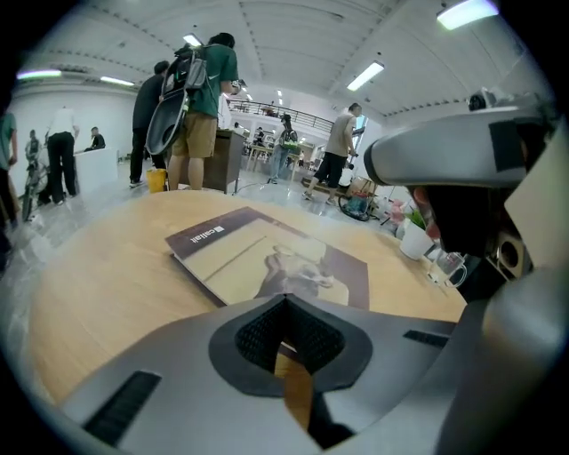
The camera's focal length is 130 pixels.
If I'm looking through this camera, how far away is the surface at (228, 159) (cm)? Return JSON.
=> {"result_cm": 121.9}
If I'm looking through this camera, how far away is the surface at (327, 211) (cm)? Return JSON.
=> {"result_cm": 229.8}
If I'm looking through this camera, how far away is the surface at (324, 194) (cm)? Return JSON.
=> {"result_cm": 346.1}
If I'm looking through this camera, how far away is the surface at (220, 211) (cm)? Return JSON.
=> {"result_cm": 29.5}
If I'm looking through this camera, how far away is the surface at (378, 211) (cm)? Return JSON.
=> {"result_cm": 293.7}
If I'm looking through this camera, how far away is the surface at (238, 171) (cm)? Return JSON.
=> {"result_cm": 164.3}
